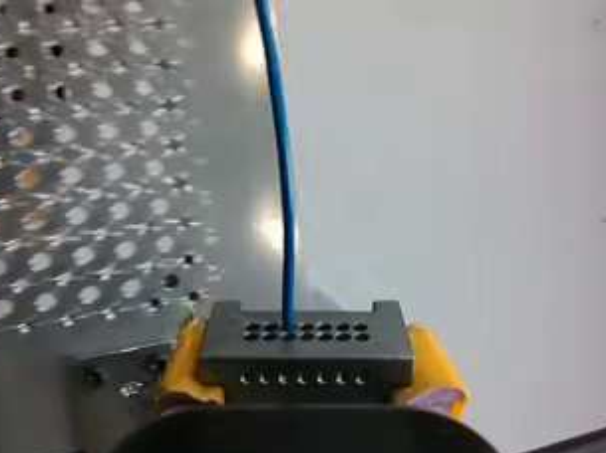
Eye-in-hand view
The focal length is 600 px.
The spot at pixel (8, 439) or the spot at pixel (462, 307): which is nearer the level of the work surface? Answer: the spot at pixel (462, 307)
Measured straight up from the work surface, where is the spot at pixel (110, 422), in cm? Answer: 2.5 cm
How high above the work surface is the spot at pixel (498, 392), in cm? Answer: 0.0 cm
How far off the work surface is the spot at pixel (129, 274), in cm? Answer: 1.9 cm
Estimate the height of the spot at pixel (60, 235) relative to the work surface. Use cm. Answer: 1.7 cm
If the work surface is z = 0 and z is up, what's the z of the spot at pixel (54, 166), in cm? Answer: 1.6 cm
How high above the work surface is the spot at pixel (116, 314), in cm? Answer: 2.0 cm
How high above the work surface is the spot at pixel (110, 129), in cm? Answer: 1.5 cm
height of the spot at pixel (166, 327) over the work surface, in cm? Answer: 2.0 cm
